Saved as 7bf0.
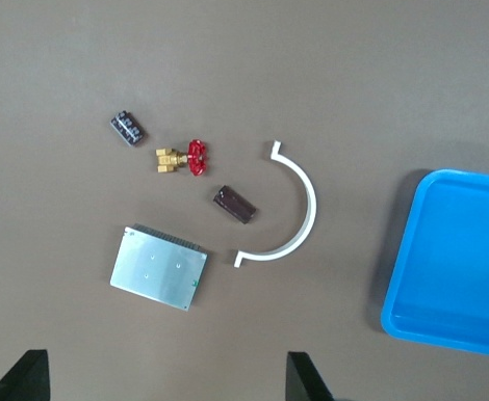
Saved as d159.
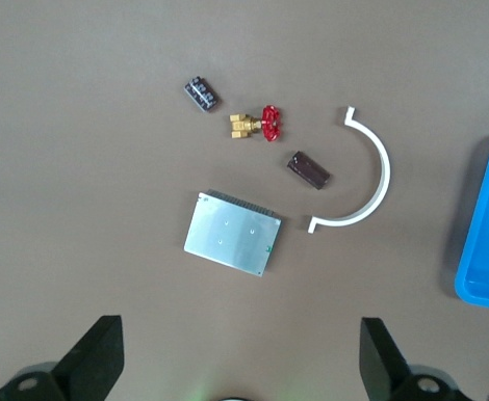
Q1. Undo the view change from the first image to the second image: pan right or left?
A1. right

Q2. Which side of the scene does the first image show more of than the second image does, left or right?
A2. right

